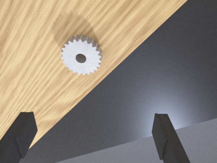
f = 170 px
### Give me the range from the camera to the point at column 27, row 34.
21.5 cm

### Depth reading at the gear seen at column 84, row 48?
20.5 cm

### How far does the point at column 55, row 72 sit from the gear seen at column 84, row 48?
7.1 cm

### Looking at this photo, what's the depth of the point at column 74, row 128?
33.1 cm

